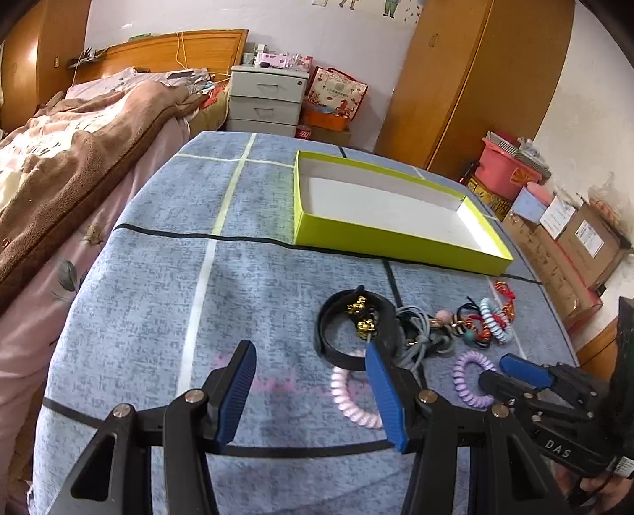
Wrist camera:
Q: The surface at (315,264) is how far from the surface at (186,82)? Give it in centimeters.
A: Around 146.4 cm.
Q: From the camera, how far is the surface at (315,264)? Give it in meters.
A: Around 0.215 m.
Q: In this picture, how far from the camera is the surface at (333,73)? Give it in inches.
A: Around 51.0 in.
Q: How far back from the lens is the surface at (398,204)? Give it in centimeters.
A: Around 33.4 cm.
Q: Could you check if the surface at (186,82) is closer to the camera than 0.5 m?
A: Nope.
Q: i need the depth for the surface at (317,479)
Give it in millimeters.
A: Around 97 mm.
